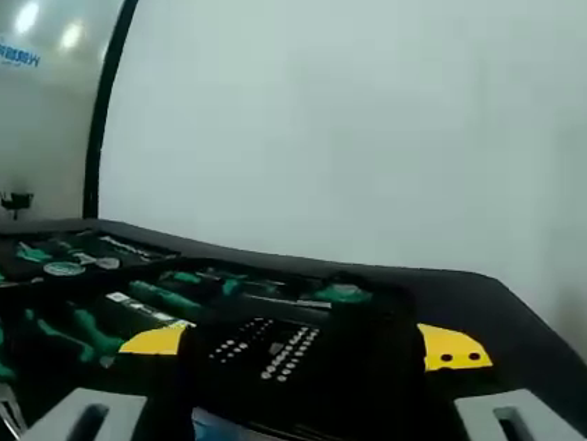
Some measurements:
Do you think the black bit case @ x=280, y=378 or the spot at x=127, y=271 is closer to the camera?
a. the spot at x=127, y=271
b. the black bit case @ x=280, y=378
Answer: b. the black bit case @ x=280, y=378
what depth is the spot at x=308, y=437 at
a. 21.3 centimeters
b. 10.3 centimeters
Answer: b. 10.3 centimeters
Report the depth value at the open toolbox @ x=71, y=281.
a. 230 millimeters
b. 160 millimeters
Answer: a. 230 millimeters
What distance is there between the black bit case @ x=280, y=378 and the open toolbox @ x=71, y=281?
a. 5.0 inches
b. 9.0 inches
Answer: b. 9.0 inches
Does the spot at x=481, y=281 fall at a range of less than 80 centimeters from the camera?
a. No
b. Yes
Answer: b. Yes
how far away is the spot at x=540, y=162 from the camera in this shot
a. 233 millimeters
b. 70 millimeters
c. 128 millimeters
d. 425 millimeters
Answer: d. 425 millimeters
